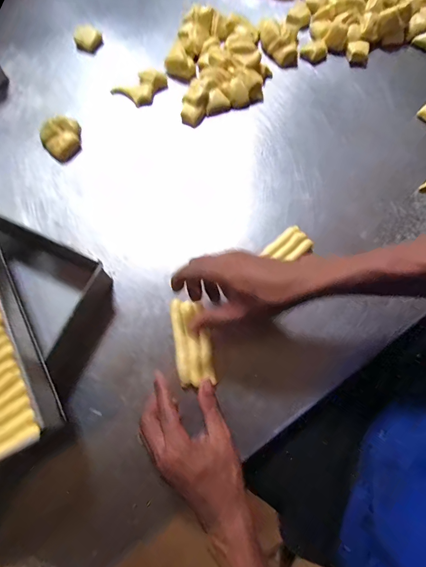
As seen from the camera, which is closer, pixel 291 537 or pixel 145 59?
pixel 291 537

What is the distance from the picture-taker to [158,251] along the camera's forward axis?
46.3cm

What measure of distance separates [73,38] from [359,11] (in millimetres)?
532

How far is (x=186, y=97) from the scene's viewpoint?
52.9cm

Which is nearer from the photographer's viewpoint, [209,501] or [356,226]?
[209,501]

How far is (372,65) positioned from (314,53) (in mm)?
108

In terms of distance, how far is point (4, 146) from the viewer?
53.8cm

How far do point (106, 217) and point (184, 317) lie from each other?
0.689 ft

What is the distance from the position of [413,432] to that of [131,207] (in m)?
0.47

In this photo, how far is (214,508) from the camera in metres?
0.30

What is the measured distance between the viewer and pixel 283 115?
0.55m

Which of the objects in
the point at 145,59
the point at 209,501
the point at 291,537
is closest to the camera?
the point at 209,501

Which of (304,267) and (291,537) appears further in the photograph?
(291,537)

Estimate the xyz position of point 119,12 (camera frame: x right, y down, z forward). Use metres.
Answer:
(-0.190, -0.549, 0.643)

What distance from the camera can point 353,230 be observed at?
1.563ft

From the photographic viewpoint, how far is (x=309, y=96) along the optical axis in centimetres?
55.9

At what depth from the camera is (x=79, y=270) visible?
1.506 feet

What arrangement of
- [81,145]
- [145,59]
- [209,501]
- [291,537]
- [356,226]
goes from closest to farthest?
[209,501]
[291,537]
[356,226]
[81,145]
[145,59]

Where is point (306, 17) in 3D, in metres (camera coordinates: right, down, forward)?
(0.176, -0.500, 0.601)

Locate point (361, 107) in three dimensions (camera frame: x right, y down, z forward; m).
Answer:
(0.255, -0.302, 0.546)

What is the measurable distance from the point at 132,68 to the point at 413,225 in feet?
1.81

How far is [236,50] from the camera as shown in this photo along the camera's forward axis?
55.0 centimetres

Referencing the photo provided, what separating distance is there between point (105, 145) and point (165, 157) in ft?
0.34
